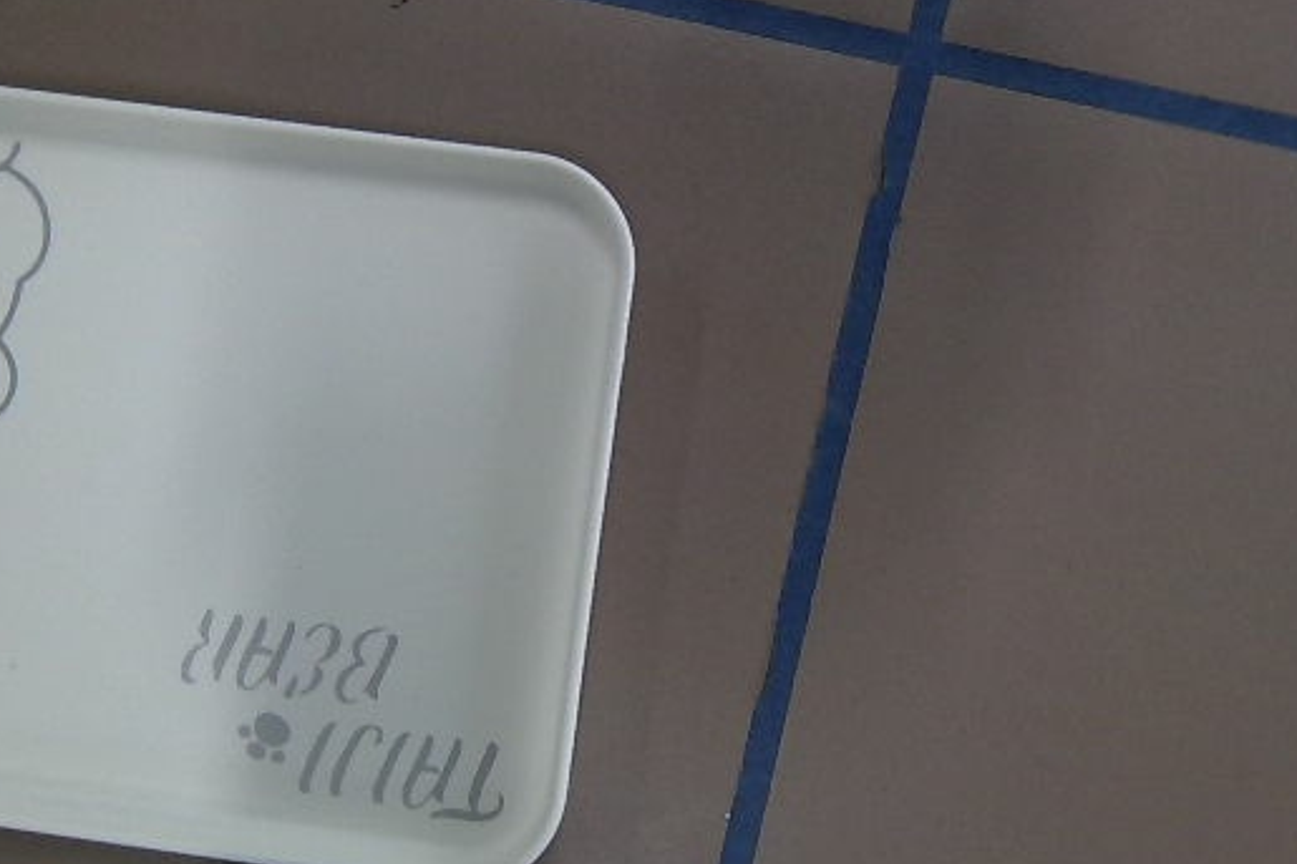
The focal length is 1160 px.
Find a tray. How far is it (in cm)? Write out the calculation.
Position in the image: (227, 406)
Edge pixels: (152, 848), (243, 118)
Span in pixels = sqrt((243 - 152)**2 + (848 - 118)**2) = 736 px
Real span ~ 22.7 cm
Depth = focal length * real span / span in pixels = 1160 * 22.7 / 736 = 35.8 cm
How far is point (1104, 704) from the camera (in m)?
0.358
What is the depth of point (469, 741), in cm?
36.1
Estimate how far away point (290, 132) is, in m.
0.357
